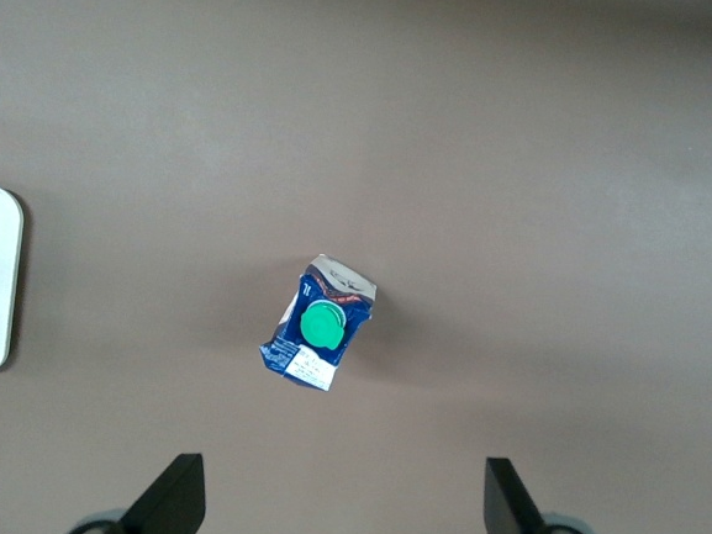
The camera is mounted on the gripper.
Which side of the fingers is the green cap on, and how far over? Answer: 0.029 m to the left.
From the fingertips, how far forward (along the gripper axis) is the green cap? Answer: Roughly 0.192 m.
